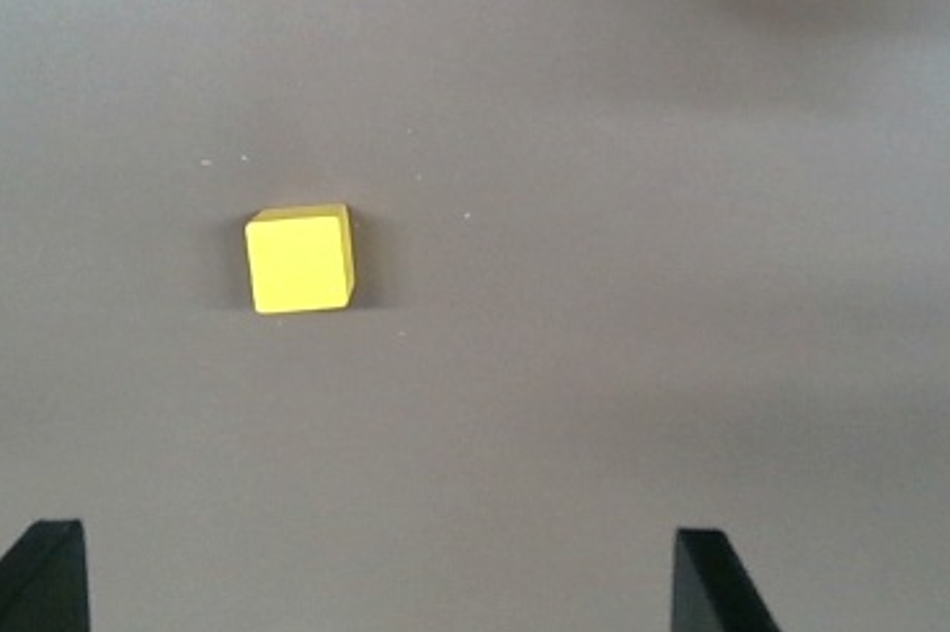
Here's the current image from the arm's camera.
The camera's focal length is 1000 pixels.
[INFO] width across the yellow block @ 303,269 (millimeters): 53
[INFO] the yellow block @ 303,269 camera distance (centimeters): 52.5
